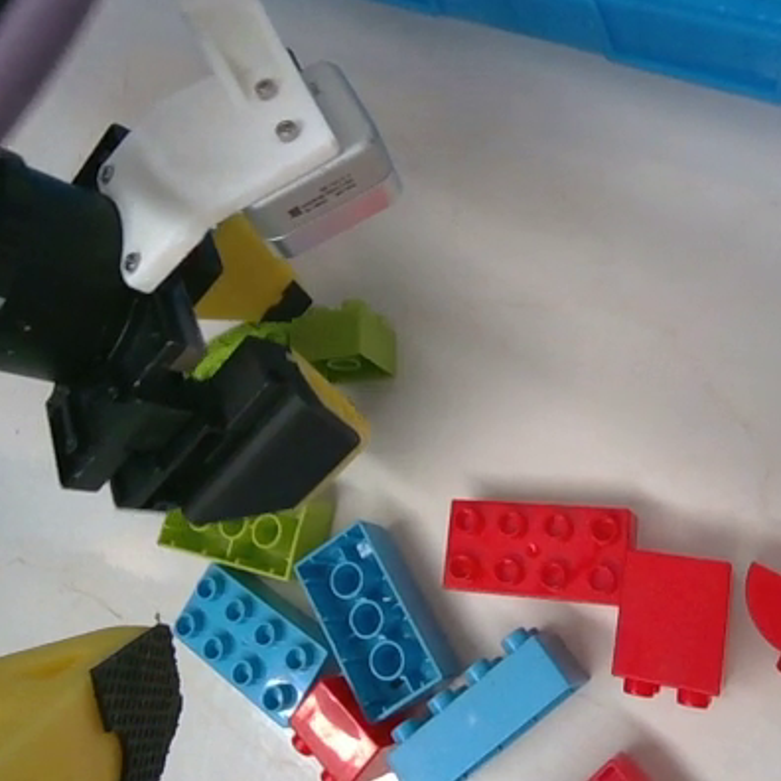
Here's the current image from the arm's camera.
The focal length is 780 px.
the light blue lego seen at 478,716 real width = 2 cm
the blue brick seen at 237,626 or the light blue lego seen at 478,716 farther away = the blue brick
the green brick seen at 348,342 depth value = 29 cm
